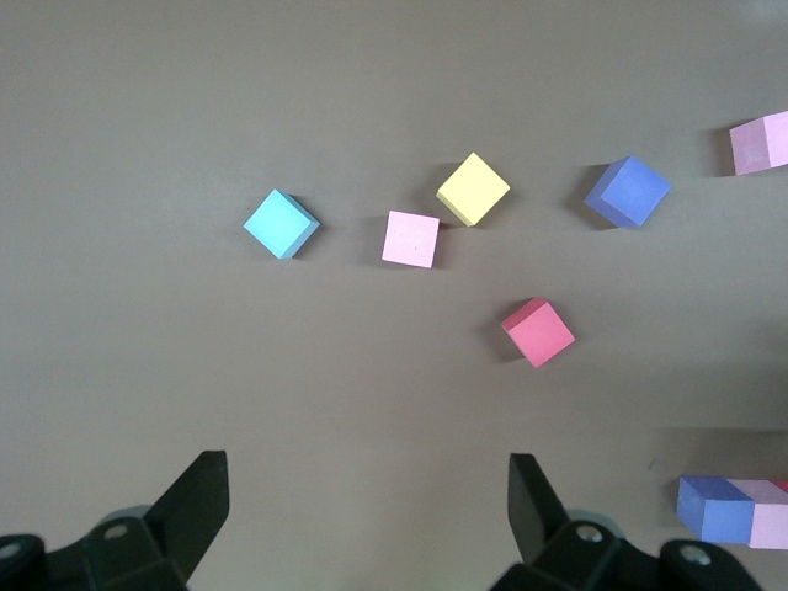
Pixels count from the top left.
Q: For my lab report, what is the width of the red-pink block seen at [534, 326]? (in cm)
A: 6.1 centimeters
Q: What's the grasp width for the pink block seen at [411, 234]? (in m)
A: 0.060 meters
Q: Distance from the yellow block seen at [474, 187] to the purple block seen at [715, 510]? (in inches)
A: 20.0 inches
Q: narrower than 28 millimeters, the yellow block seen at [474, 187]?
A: no
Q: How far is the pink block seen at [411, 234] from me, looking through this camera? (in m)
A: 0.571 meters
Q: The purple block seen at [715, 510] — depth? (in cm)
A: 60.0 centimeters
